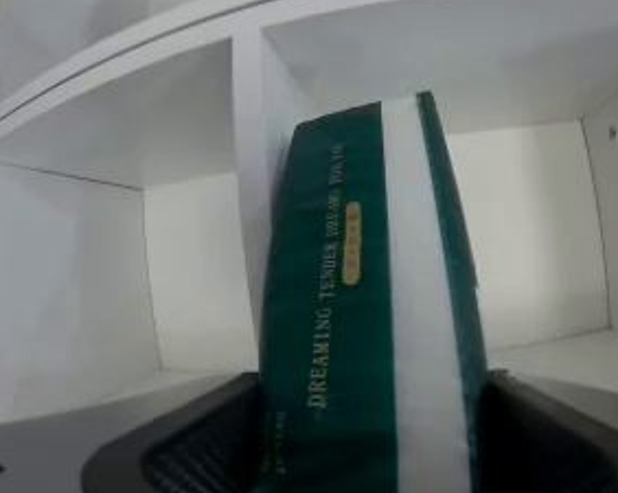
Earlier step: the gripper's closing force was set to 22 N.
(1) Is the distance from the camera to point (99, 218) smaller than the distance from the camera to the pack located at (364, 314)? Return JSON.
Solution: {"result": false}
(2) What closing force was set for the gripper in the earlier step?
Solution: The gripper's closing force was set to 22 N.
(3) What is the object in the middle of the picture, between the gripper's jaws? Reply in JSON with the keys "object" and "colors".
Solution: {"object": "package with printed lettering", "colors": ["green", "white"]}
(4) Estimate the camera's range to point (115, 391). Answer in cm. Return JSON.
Solution: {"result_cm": 38.7}
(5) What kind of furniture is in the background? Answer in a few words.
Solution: White shelving with open compartments
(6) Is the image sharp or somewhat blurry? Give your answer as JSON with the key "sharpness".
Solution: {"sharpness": "somewhat blurry"}
(7) Please report the distance between the lens and point (527, 79). Answer in cm. Return JSON.
Solution: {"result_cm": 20.5}
